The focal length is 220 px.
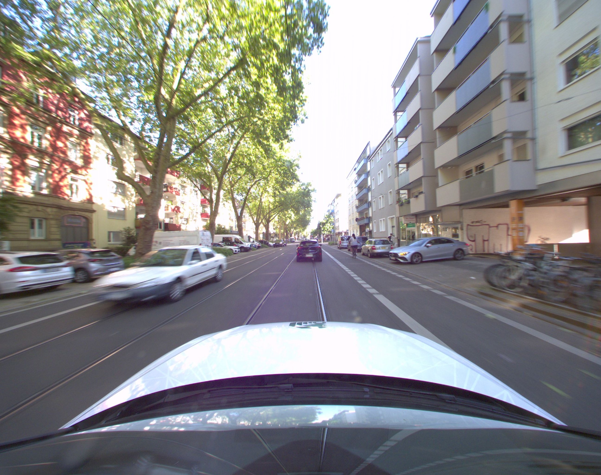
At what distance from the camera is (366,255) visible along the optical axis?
19527mm

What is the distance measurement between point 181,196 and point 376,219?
3224 cm

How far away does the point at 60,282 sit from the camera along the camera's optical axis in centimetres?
794

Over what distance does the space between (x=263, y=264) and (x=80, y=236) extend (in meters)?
19.8

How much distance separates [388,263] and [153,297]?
38.5ft

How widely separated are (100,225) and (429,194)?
103 ft

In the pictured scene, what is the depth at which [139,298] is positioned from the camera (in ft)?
17.6

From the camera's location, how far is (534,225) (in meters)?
15.8

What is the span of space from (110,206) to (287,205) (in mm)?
29197

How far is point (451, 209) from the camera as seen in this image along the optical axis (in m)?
17.3

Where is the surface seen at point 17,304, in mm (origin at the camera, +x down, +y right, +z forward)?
(1918, -8215, 6425)

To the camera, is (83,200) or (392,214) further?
(392,214)

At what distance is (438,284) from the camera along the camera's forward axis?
771 cm

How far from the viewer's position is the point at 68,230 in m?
20.0

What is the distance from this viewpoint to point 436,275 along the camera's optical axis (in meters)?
9.07

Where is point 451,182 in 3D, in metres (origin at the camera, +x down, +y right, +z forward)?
(-3.43, 9.56, 14.65)

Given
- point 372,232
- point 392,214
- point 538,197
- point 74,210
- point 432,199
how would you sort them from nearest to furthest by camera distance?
point 538,197
point 432,199
point 74,210
point 392,214
point 372,232

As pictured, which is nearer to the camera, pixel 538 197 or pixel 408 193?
pixel 538 197

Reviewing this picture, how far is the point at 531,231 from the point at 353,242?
12331 mm

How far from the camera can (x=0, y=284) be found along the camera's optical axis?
273 inches

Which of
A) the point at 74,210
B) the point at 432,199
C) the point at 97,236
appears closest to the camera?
the point at 432,199

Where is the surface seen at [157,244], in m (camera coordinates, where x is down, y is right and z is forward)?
(0.58, -10.74, 16.40)

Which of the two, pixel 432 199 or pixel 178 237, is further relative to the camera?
pixel 432 199
